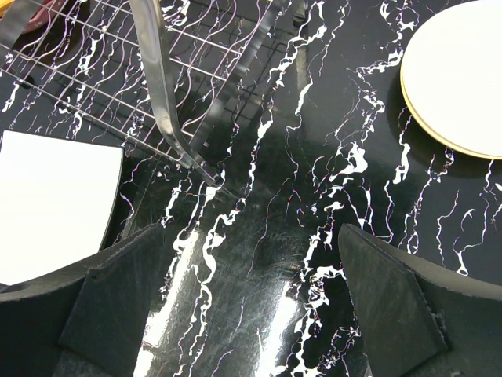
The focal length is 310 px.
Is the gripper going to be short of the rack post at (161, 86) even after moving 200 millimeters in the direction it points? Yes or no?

no

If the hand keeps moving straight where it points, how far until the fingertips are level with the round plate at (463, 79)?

about 254 millimeters

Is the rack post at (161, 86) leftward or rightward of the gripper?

left

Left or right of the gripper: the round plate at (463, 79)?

right

